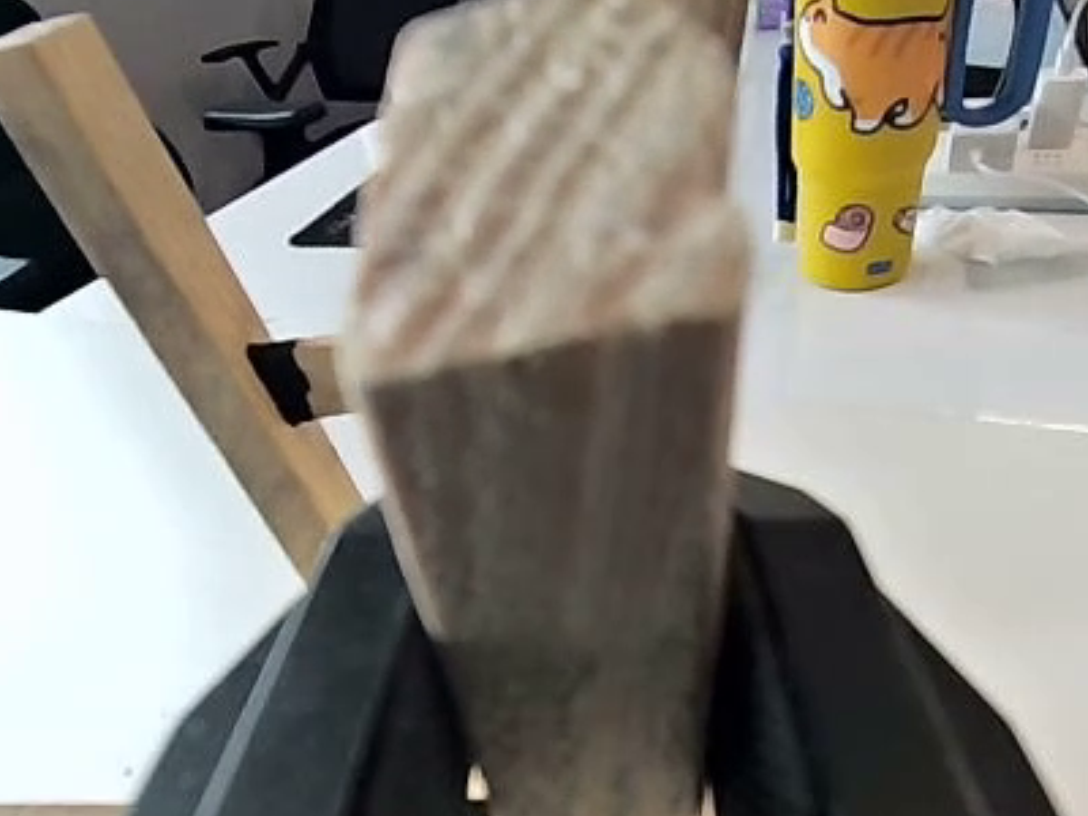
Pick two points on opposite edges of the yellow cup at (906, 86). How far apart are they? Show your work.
Physical span ≈ 13.4 cm
Edges: (795, 85), (1031, 89)
Span in pixels = sqrt((1031 - 795)^2 + (89 - 85)^2) = 236 px
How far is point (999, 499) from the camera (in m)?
0.365
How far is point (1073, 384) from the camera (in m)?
0.423
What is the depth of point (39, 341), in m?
0.654
